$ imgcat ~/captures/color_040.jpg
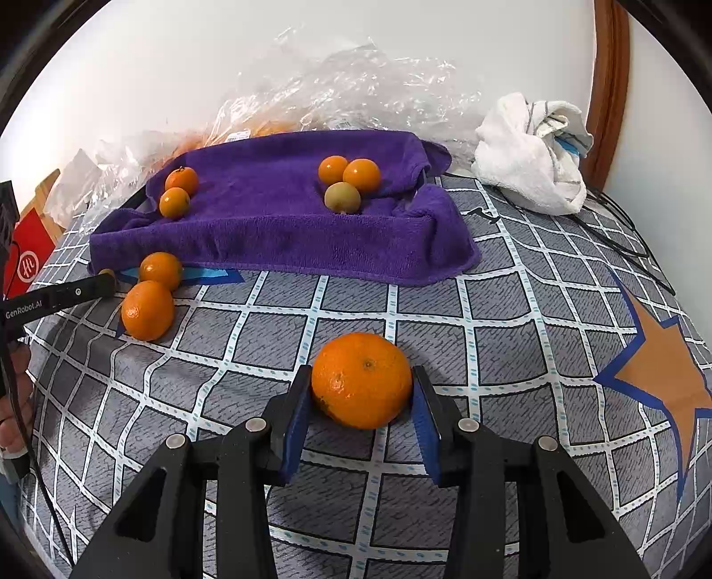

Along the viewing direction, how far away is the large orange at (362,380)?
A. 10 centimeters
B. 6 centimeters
A
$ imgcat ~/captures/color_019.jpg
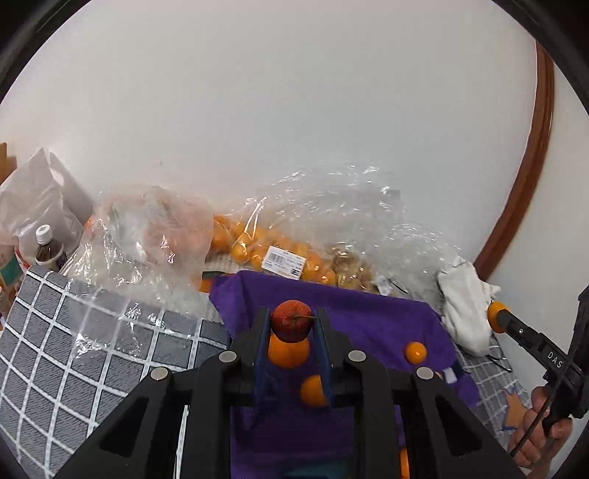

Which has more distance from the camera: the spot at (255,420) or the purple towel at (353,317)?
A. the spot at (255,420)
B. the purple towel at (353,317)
B
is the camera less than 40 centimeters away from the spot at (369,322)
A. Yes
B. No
A
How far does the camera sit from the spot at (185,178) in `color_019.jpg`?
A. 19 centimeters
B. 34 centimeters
B
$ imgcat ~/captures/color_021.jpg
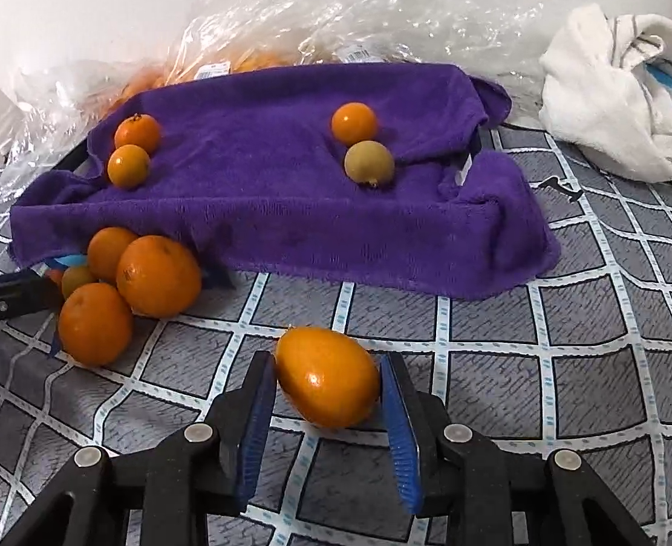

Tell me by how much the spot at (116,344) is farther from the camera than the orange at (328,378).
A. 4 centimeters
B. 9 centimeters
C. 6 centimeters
A
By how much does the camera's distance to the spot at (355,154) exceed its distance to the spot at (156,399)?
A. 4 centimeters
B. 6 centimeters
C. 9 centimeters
B
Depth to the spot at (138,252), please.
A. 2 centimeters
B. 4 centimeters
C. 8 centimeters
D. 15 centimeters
D
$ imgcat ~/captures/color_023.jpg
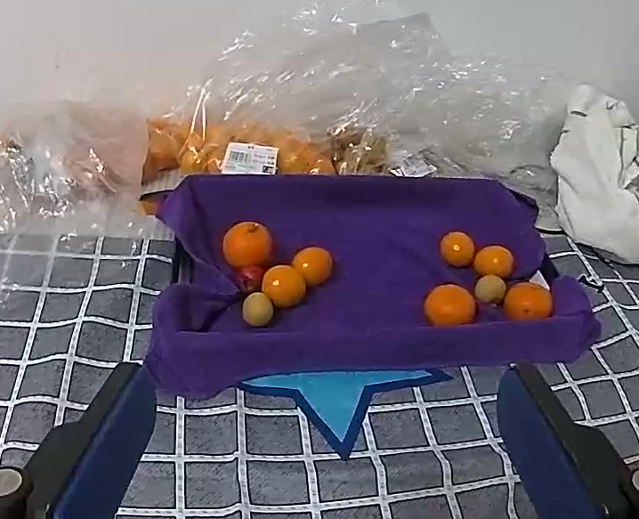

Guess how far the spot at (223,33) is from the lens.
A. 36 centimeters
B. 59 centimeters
B
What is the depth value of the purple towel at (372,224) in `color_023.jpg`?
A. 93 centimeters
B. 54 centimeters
B
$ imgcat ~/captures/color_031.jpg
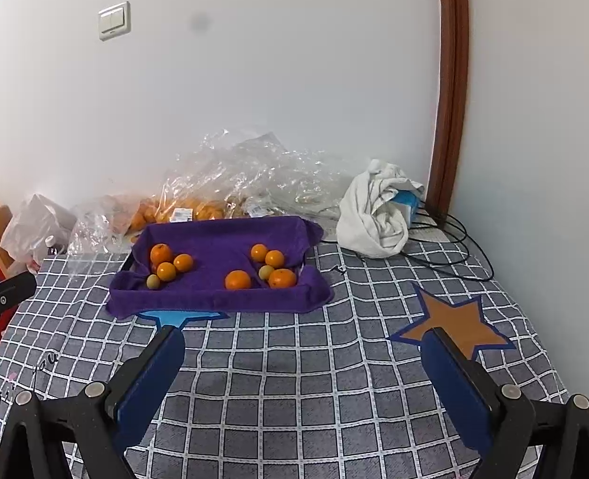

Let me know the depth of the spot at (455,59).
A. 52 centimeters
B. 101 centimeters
A
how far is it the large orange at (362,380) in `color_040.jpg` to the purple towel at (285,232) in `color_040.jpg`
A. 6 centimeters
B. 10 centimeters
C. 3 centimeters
B
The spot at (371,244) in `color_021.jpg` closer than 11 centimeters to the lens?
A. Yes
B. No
B
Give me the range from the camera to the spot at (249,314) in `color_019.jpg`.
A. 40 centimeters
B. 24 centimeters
B
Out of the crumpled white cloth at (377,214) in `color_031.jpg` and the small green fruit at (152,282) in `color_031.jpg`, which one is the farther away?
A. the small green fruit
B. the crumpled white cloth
B
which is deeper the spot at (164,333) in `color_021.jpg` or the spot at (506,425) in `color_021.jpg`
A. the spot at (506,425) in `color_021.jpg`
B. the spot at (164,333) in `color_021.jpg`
B
